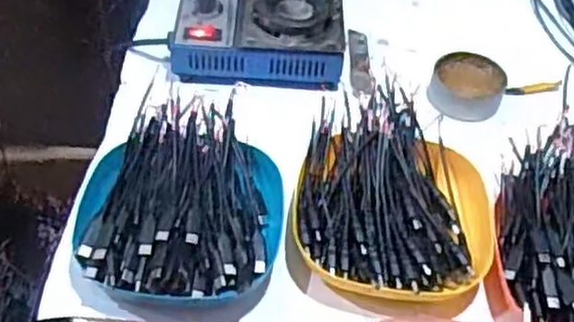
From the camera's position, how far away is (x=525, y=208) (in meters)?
0.505

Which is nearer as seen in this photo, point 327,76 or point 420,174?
point 420,174

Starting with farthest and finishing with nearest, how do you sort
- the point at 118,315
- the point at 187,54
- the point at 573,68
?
1. the point at 573,68
2. the point at 187,54
3. the point at 118,315

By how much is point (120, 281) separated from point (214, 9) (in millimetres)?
282

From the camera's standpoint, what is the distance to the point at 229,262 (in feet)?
1.577

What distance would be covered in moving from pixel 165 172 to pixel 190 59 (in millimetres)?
139

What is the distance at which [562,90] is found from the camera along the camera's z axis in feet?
2.132

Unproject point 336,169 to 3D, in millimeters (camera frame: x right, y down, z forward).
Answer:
(36, 6, 532)

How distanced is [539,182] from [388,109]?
12.1 cm

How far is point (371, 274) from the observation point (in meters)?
0.480

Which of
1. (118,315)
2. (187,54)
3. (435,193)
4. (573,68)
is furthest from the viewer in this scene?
(573,68)

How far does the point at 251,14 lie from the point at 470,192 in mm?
243

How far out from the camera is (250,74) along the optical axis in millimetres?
616

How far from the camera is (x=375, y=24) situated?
0.699 m

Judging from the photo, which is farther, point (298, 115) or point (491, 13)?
point (491, 13)

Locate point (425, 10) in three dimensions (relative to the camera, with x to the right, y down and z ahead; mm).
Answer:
(141, -152, 722)

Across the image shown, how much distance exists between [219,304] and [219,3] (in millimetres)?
291

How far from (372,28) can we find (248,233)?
0.937ft

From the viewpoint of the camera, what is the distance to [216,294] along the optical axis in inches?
18.50

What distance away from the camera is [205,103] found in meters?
0.551

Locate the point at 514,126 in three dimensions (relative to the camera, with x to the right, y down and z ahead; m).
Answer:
(0.177, -0.027, 0.562)

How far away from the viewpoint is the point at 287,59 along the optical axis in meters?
0.616

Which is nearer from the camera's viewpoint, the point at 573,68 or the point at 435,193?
the point at 435,193
